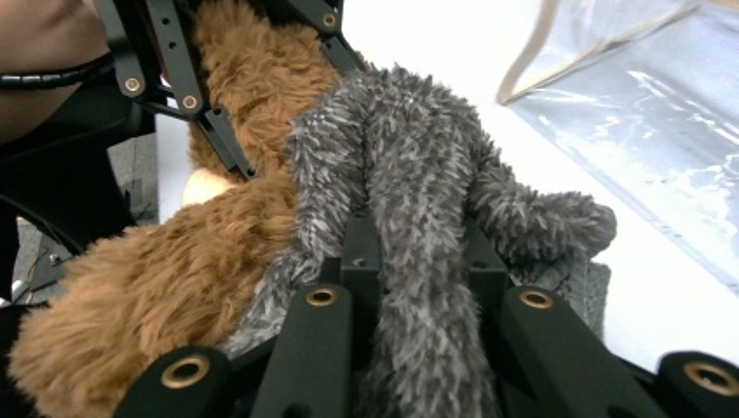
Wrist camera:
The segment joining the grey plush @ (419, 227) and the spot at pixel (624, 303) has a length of 172 millimetres.
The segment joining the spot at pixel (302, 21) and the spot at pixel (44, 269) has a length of 1495 millimetres.
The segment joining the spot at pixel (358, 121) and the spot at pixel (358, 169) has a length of 19 millimetres.
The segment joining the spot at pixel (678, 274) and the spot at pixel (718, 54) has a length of 209 millimetres.
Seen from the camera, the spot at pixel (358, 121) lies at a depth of 121 millimetres.
